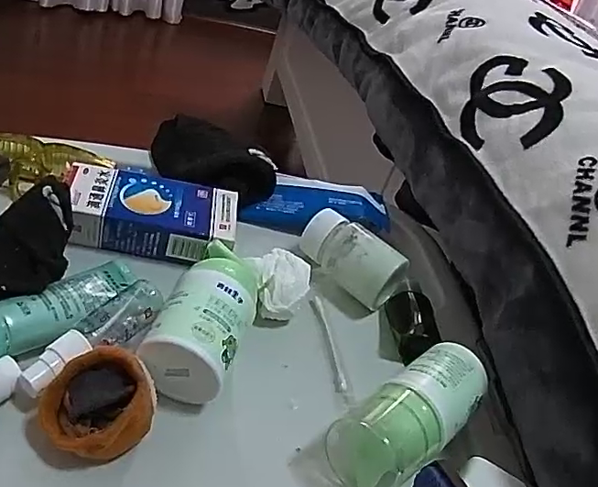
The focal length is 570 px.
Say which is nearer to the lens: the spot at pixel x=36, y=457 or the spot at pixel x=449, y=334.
the spot at pixel x=36, y=457
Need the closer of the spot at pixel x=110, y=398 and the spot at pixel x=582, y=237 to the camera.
the spot at pixel x=110, y=398
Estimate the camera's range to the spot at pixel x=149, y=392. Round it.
around 24 centimetres
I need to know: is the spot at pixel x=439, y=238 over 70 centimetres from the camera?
no
